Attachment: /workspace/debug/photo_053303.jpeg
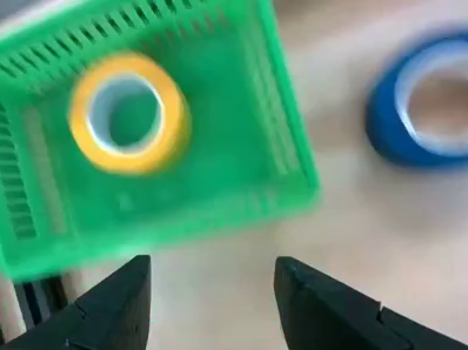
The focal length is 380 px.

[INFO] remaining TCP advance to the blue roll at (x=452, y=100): 95 millimeters
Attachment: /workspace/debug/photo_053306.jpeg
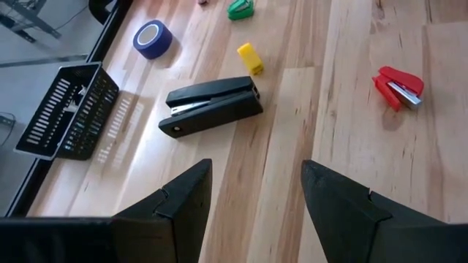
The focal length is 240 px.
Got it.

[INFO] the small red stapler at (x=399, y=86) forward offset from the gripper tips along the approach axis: 114 millimeters
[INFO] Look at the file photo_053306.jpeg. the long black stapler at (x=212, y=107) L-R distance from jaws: left 36 millimeters
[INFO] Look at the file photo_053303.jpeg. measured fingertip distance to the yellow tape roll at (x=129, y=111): 139 millimeters
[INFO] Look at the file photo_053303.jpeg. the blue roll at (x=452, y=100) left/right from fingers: right 122 millimeters
